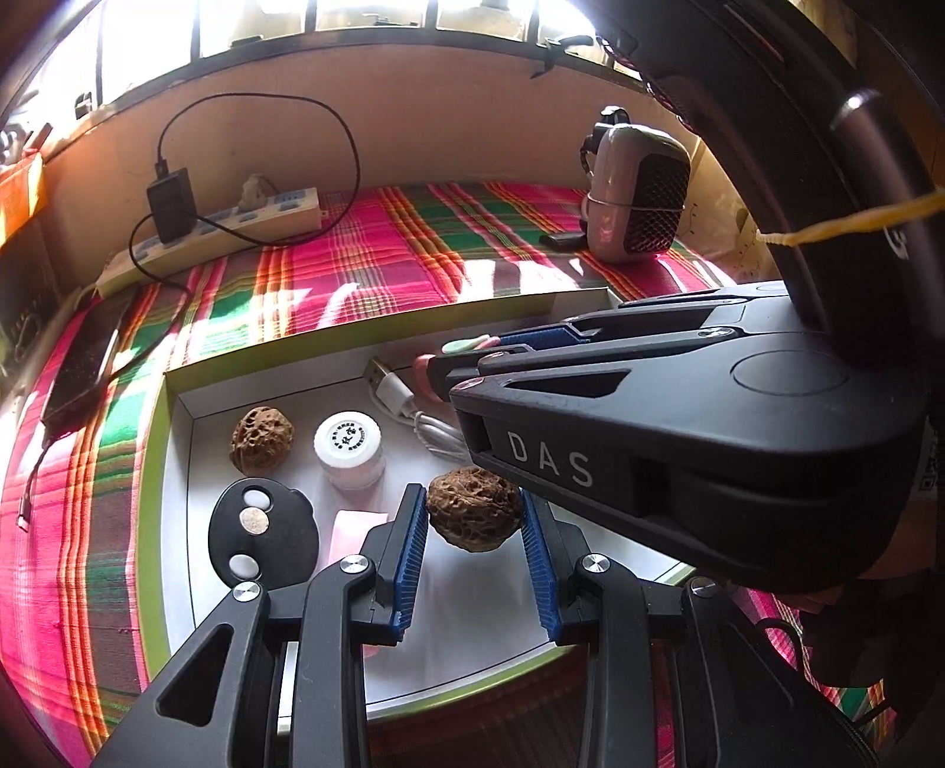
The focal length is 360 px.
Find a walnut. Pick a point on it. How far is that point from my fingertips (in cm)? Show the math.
Where the fingertips would meet: pixel (471, 496), depth ~ 13.1 cm
Walnut: pixel (473, 507), depth ~ 10.1 cm
Ahead = object depth - fingertip depth = 10.1 - 13.1 = -3.0 cm
Right of the fingertips ~ 0.1 cm
Down from the fingertips ~ -0.4 cm
Total distance = sqrt(ahead**2 + right**2 + down**2) = sqrt((-3.0)**2 + 0.1**2 + (-0.4)**2) = 3.0 cm
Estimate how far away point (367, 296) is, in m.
0.219
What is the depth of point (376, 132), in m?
0.335
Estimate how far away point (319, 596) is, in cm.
6.5
